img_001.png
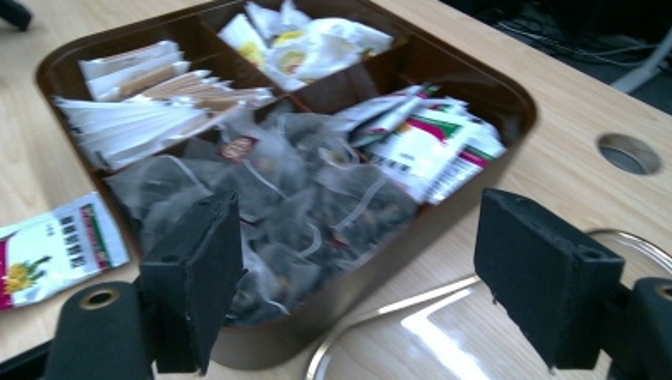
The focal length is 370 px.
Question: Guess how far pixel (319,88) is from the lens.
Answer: 266 mm

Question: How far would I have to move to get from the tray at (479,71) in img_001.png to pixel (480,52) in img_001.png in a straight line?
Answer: 153 mm

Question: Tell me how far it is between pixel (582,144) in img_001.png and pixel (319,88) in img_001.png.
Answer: 229 mm

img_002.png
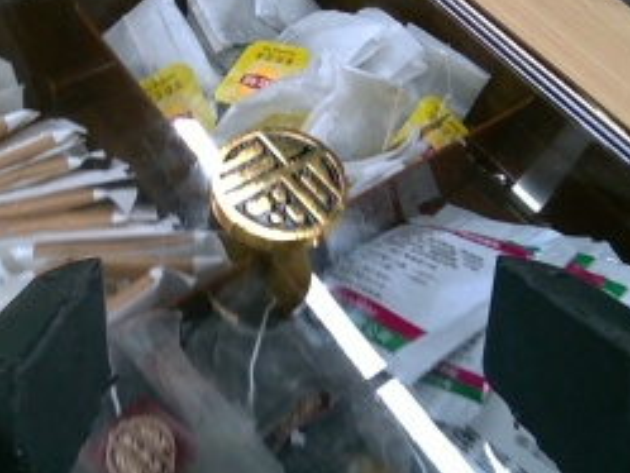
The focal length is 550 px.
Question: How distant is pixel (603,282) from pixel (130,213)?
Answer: 152 mm

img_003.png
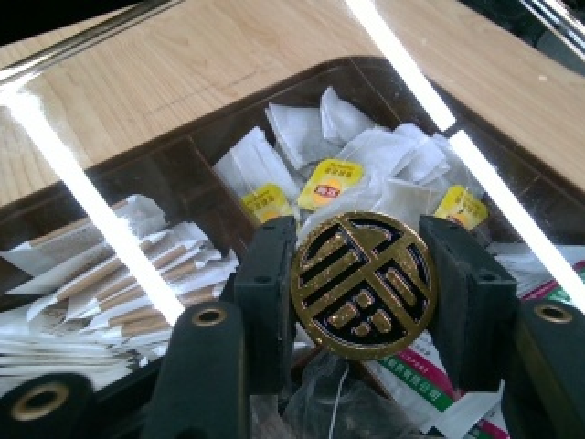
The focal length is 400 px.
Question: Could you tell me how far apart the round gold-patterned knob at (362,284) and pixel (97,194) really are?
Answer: 153 mm

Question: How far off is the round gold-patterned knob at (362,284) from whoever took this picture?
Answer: 88 mm

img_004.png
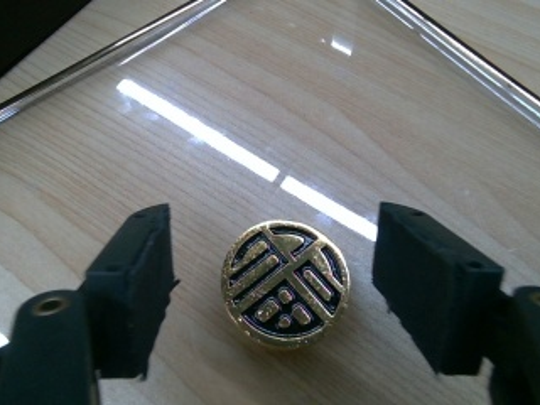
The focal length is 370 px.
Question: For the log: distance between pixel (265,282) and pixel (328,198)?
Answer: 41 mm

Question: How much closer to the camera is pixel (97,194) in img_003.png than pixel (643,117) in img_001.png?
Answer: 154 mm

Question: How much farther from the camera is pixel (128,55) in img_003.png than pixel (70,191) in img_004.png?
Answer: 215 mm

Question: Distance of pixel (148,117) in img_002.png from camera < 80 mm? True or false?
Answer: False

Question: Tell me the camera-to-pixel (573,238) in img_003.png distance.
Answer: 180 mm

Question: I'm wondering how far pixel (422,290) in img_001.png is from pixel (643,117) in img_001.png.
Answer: 293 mm

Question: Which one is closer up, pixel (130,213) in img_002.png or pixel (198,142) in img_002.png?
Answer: Pixel (130,213) in img_002.png

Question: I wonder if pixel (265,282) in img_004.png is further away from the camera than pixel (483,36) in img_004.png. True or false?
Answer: False

